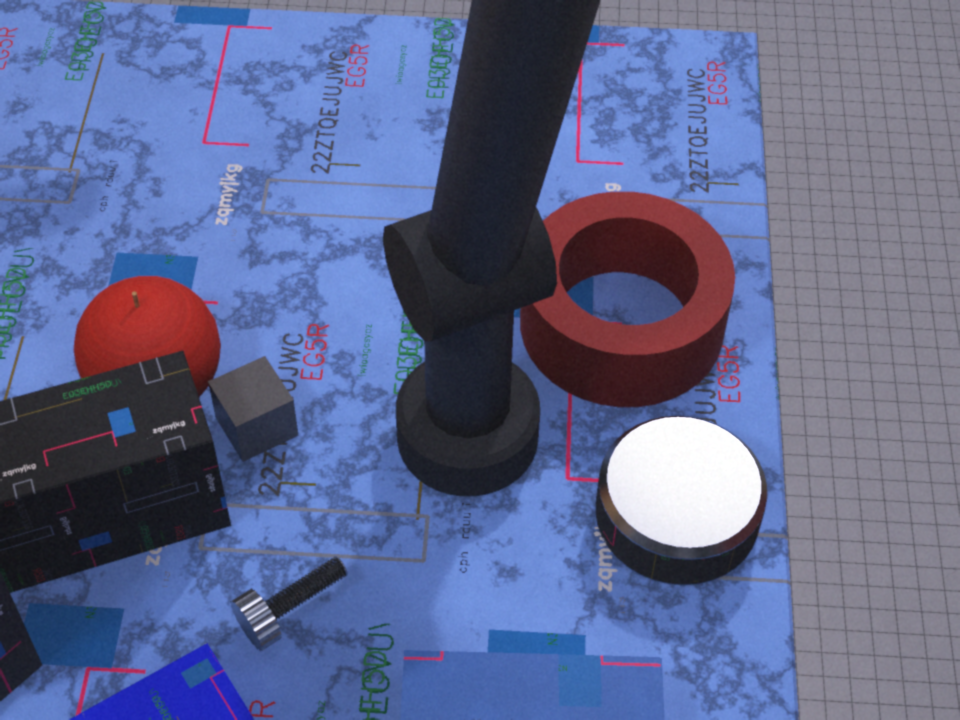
Prompt: Find the depth of the can at <680, 500>. A rough figure will do.
Response: 820 millimetres

Prompt: Which is the more faraway one, the bolt at <268, 611> or point <915, 381>?
Response: Point <915, 381>

Prompt: Does the block at <253, 408> fall at a range of less than 2000 millimetres from the camera?
Response: Yes

Prompt: Guess how far point <484, 58> is from the lens. A rough figure will do.
Response: 584 millimetres

Prompt: For point <796, 561> and point <635, 676>, whose distance to the camera is larger?
Response: Point <796, 561>

Prompt: How much distance separates the camera from point <320, 681>? A rough figure will do.
Response: 798 millimetres

Prompt: Measure how far the block at <253, 408> and the can at <680, 500> are from each other. A rough figure will do.
Response: 224 millimetres

Prompt: Can you tell how far point <654, 544> is from the camera? A rough figure will do.
Response: 807 millimetres

